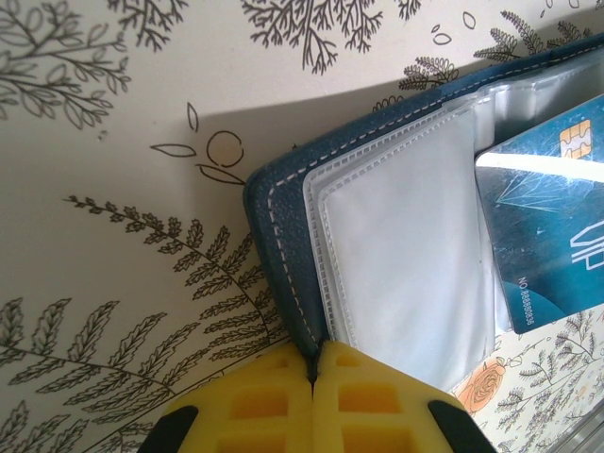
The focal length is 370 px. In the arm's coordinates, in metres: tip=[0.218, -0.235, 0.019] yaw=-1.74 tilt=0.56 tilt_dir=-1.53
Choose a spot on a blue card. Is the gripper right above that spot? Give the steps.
Blue card: at (547, 236)
Going straight down, the gripper lands at: (298, 347)
Error right in the image ≈ 0.082 m
Error up in the image ≈ 0.021 m
Image right, in the arm's axes = (cos(yaw), sin(yaw)) = (cos(-1.74), sin(-1.74)) = (-0.168, -0.986)
Image up, in the arm's axes = (-sin(yaw), cos(yaw)) = (0.986, -0.168)
Move = error right * image right + error up * image up = 0.082 * (-0.168, -0.986) + 0.021 * (0.986, -0.168) = (0.007, -0.084) m
New position = tip + move = (0.218, -0.235) + (0.007, -0.084) = (0.225, -0.319) m
Distance to move = sqrt(0.007^2 + (-0.084)^2) = 0.084 m
Lined up (within 0.02 m)? 0.084 >= 0.02, so no
